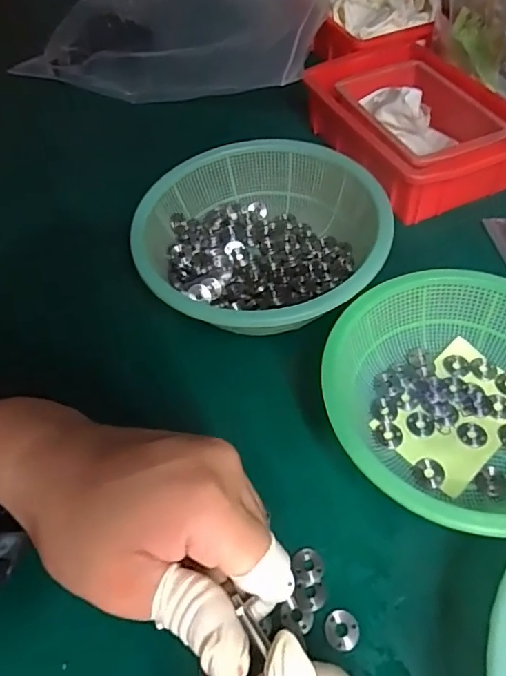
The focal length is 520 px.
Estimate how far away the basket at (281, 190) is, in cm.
40.4
